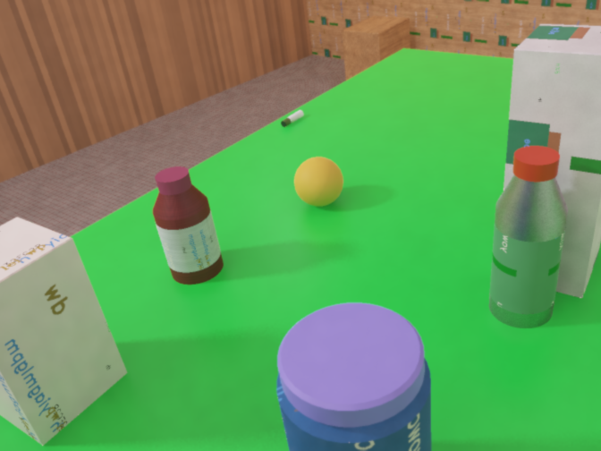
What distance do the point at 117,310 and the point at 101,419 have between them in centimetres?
12.6

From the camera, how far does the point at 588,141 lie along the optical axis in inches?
15.65

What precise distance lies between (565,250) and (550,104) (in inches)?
4.83

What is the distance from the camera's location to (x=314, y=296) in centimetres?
51.1

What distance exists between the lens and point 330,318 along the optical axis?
0.979 feet

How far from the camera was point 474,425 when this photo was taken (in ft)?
1.24

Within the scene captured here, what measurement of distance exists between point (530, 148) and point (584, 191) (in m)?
0.06

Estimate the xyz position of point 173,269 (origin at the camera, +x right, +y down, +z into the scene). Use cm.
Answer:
(-12.0, 4.2, 54.7)

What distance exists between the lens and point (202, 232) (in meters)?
0.53

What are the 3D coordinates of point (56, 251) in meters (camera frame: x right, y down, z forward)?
(-0.161, 0.017, 0.384)

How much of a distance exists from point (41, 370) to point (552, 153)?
15.00 inches

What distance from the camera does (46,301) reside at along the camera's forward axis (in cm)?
38.6

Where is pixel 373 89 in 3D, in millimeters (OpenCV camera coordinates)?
(121, -226, 944)

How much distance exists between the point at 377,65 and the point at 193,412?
2.594 ft

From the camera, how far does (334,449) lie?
0.26 meters

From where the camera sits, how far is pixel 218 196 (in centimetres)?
69.3

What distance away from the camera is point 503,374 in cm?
41.0
